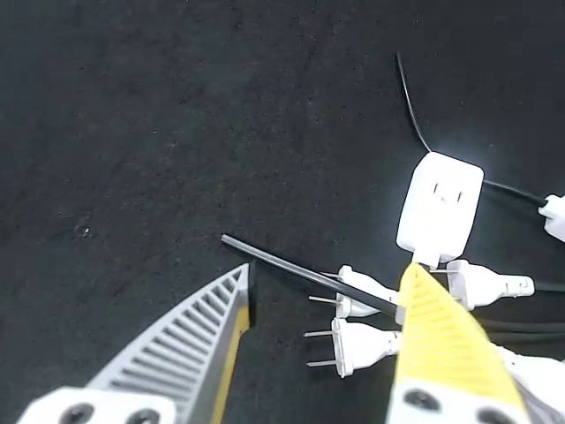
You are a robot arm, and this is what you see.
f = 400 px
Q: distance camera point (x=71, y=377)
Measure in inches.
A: 7.0 in.
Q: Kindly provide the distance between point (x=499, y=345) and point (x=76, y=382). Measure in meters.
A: 0.192 m.
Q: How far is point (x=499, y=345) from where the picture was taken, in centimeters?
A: 18.7 cm.
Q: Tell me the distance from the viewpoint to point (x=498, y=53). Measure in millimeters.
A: 243 mm.
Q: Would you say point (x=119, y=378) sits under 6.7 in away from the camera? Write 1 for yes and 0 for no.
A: 1
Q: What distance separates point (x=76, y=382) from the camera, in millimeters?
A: 177 mm.
